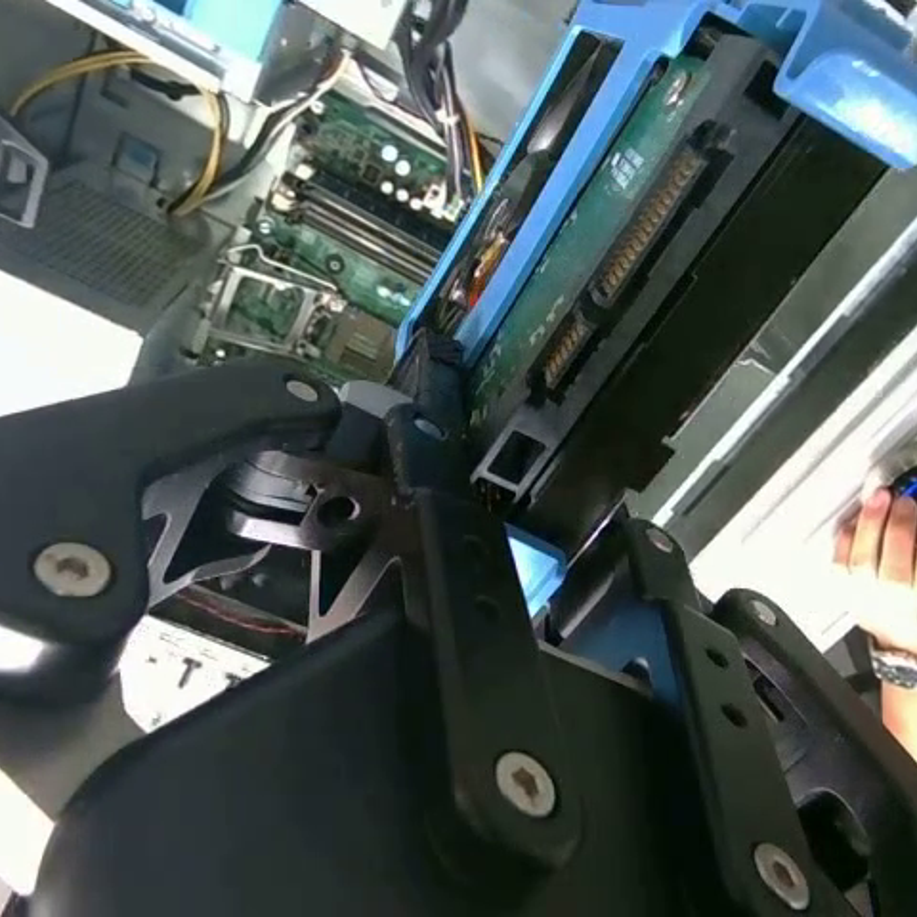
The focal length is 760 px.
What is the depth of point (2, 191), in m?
0.279
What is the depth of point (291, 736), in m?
0.066
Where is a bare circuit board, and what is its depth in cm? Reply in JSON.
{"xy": [627, 201], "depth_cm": 10.3}
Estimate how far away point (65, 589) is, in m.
0.065
